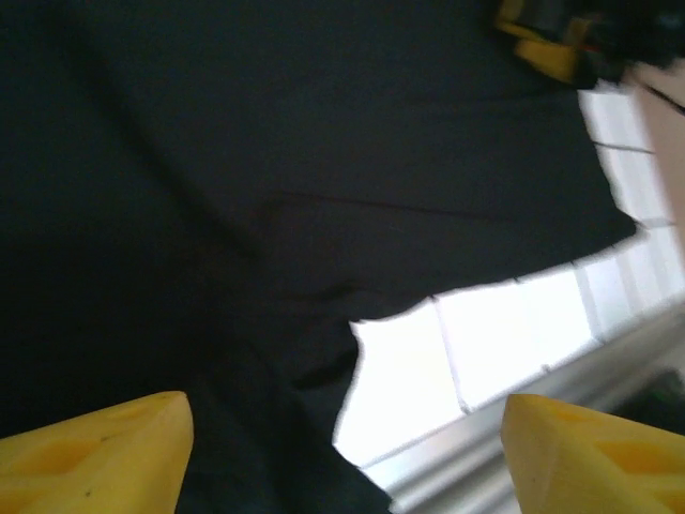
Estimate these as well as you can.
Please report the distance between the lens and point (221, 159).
206 mm.
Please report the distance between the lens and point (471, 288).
298 mm.
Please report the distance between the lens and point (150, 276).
177 mm.
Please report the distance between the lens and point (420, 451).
236 mm.
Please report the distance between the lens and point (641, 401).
398 mm.
